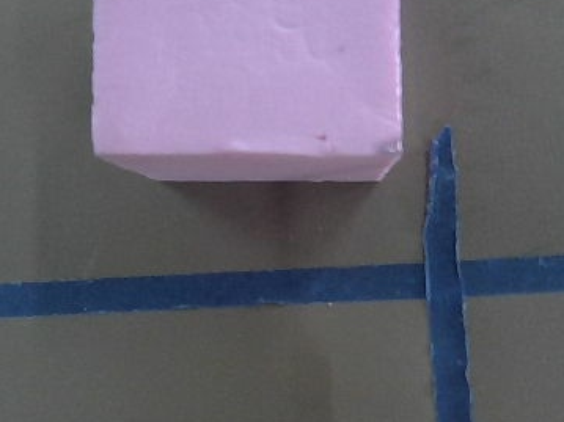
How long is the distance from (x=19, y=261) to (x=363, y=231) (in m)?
0.10

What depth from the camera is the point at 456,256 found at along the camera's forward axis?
0.20 meters

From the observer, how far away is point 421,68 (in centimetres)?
20.5

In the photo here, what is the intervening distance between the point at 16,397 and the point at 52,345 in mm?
18

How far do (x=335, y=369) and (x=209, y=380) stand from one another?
3.5cm

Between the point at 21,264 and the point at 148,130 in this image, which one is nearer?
the point at 148,130

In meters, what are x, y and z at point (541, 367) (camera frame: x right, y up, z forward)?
(0.070, -0.042, 0.200)

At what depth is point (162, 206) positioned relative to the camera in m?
0.21

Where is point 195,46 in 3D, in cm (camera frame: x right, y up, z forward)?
(-1.8, 3.4, 14.7)

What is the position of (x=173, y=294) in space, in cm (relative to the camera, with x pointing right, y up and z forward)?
(-3.1, -2.3, 20.5)

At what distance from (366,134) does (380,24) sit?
0.02 metres

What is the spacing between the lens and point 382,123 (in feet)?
0.48

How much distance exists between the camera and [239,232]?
20.5 cm

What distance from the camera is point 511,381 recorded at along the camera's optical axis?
20.0 cm

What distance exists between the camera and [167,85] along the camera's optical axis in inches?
5.80

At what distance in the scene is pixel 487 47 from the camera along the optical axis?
8.06 inches

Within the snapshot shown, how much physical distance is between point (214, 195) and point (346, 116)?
0.07m

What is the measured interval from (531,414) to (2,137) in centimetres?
16.7

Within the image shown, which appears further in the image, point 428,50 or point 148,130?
point 428,50

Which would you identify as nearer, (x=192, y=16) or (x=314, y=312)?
(x=192, y=16)

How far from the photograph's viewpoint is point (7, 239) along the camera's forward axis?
0.683 feet
